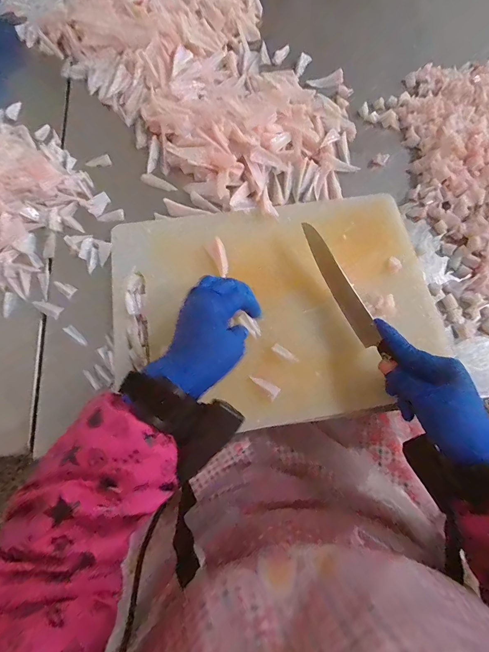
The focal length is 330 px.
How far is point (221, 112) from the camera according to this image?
450 mm

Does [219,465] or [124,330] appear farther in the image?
[219,465]

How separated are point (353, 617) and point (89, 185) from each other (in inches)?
20.40

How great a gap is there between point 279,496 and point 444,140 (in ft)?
1.726

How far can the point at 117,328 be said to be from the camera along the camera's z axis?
0.389 metres

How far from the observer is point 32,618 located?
208 millimetres

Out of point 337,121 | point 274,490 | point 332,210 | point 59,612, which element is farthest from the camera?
point 337,121

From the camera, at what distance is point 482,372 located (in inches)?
14.91

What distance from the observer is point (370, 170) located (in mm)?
478

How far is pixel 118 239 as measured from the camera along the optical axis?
421 mm

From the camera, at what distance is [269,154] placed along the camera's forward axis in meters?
0.444

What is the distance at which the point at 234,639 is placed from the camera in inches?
7.75

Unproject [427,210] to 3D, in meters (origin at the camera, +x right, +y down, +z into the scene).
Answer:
(0.254, -0.161, 0.439)

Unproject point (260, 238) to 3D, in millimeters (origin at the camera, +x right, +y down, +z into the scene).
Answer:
(21, -113, 419)

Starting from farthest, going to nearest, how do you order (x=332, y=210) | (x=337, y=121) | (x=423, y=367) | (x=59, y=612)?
(x=337, y=121) → (x=332, y=210) → (x=423, y=367) → (x=59, y=612)

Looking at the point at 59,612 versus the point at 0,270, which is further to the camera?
the point at 0,270

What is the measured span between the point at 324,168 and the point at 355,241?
131mm

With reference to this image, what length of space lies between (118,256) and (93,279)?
0.042m

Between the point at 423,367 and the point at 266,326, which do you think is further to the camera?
the point at 266,326

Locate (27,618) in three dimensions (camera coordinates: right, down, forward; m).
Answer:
(-0.124, 0.168, 0.208)

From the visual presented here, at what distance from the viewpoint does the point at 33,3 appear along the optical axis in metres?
0.556

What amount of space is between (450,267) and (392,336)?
173 millimetres

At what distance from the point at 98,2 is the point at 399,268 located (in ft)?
2.094
